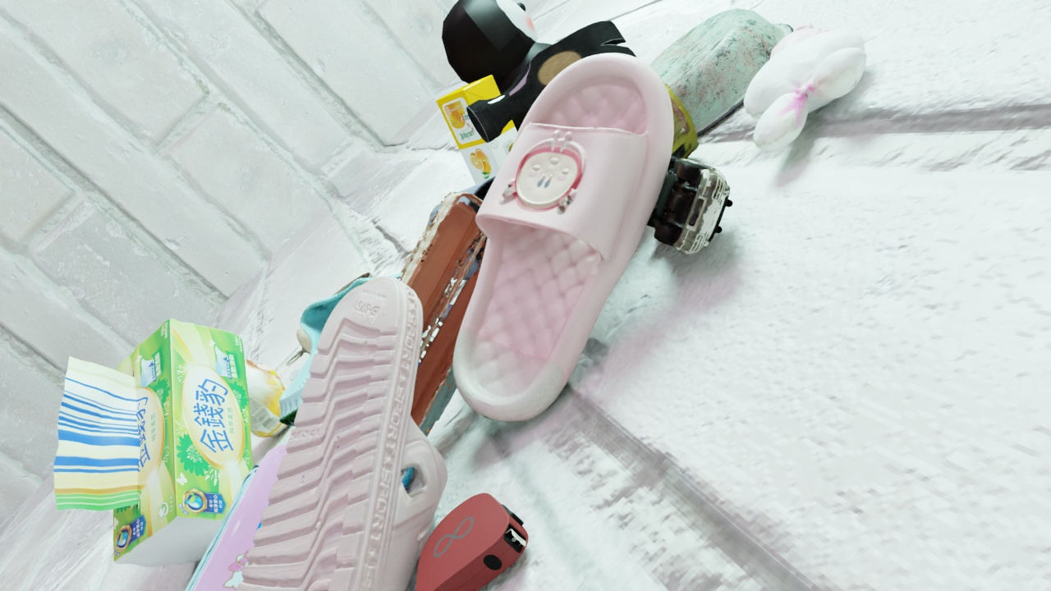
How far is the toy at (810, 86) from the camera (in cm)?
45.8
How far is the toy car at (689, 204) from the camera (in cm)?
43.7
